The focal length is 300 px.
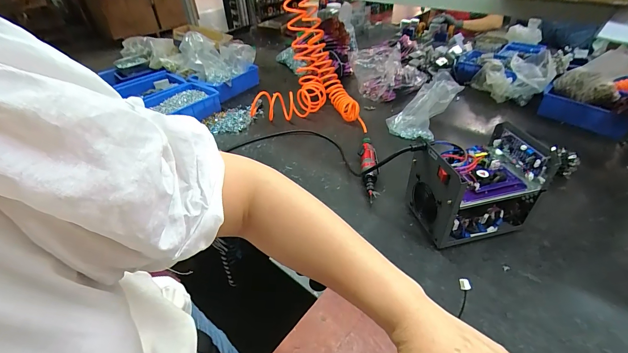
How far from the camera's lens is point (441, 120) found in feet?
3.529

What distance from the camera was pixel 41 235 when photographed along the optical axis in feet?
0.510

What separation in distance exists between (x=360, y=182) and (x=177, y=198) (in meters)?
0.609

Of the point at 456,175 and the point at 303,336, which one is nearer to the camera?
the point at 303,336

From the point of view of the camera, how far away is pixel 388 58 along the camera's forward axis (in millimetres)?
1302

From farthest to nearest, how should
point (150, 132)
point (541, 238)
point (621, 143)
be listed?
point (621, 143), point (541, 238), point (150, 132)

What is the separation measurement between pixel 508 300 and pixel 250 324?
0.993 meters

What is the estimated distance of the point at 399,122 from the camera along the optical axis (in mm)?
981

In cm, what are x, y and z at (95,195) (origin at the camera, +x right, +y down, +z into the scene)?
(-10.6, 0.9, 14.7)

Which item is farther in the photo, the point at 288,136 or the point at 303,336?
the point at 288,136

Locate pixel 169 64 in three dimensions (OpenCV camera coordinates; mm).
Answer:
(-589, -455, 1227)

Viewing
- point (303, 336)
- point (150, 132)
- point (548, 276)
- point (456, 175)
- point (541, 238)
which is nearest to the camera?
point (150, 132)

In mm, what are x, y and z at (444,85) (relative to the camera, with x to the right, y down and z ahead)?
(427, -299, 988)

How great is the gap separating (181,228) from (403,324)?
19.0 cm

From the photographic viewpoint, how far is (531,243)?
630mm

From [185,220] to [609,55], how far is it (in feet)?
3.972

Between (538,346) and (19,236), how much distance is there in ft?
2.146

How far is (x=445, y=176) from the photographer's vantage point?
21.39 inches

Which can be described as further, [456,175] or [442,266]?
[442,266]

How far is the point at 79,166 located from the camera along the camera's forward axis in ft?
0.480

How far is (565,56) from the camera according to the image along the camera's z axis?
104.9cm

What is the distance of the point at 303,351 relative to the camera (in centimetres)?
44.3

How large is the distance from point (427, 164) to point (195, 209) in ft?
1.637
